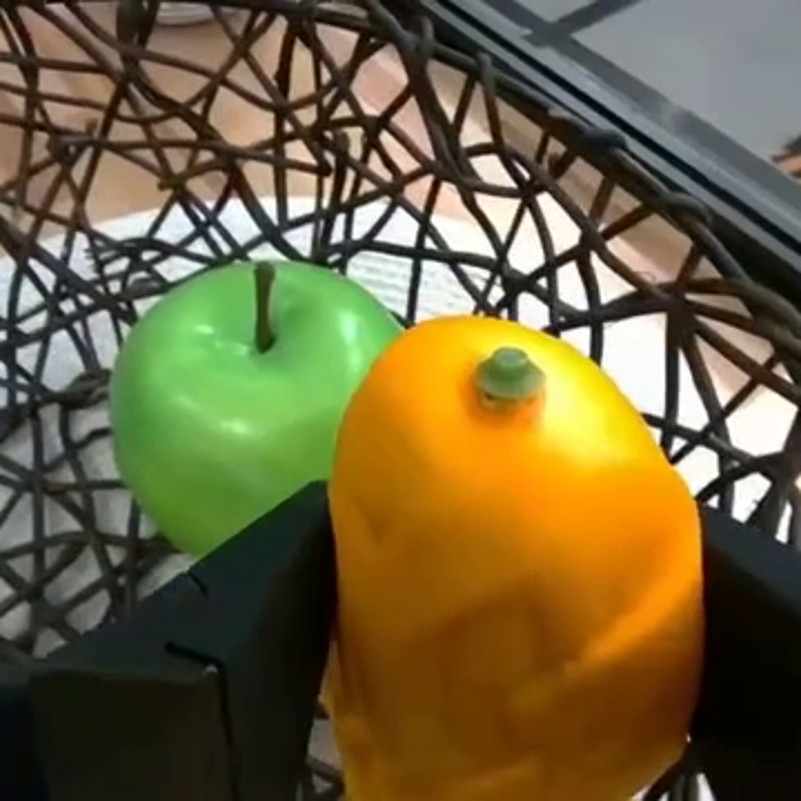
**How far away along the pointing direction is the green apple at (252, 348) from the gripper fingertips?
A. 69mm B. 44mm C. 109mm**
A

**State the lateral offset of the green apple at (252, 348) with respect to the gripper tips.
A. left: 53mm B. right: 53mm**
A

